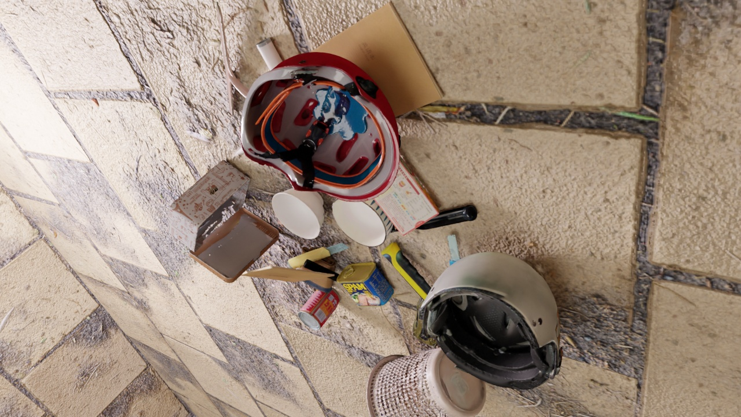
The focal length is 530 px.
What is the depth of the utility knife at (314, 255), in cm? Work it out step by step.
Edge pixels: (288, 265), (344, 244)
Physical span parallel to the image plane ≈ 13.4 cm
Span in pixels = √((344 - 288)² + (265 - 244)²) = 60 px
Depth = focal length × physical span / span in pixels = 530 × 13.4 / 60 = 118.4 cm
